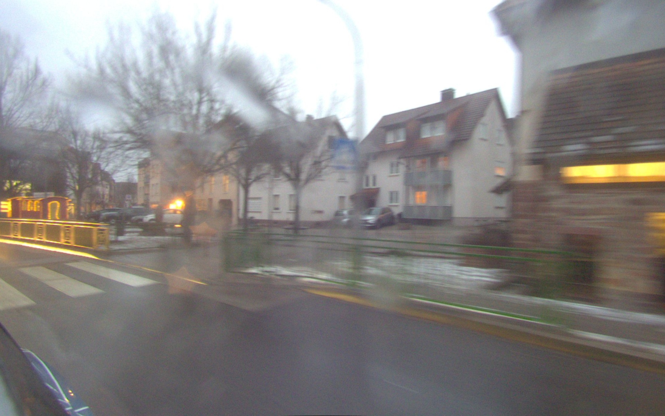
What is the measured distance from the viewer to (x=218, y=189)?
38.1 meters

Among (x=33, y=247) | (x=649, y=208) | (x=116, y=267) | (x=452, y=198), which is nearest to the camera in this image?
(x=649, y=208)

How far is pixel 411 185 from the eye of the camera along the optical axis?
99.5 ft

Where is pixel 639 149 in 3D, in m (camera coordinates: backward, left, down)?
(-6.24, -5.63, -1.00)

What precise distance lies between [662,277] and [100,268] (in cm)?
1201

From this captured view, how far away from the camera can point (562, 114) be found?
8.01 meters

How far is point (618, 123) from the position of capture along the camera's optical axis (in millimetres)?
6993

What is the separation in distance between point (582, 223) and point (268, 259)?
7490 mm

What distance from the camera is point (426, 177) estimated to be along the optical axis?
27.8 m

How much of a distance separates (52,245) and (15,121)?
13.2 metres

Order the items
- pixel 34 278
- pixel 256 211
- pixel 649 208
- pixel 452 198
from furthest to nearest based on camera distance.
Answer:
pixel 256 211
pixel 452 198
pixel 34 278
pixel 649 208

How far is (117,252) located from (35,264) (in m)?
2.23

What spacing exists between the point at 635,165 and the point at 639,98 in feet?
7.23

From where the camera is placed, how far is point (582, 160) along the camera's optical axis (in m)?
7.00

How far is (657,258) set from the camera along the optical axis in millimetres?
6189

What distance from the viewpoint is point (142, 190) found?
5789 centimetres

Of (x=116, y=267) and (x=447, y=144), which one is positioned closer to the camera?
(x=116, y=267)

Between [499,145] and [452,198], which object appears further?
[499,145]

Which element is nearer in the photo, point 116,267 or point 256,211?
point 116,267

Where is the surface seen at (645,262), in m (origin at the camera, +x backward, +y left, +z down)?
(-6.27, -5.77, 0.97)

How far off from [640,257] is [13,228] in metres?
23.1

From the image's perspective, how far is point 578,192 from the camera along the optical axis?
6981mm

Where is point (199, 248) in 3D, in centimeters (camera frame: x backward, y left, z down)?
(-1247, 462, 147)
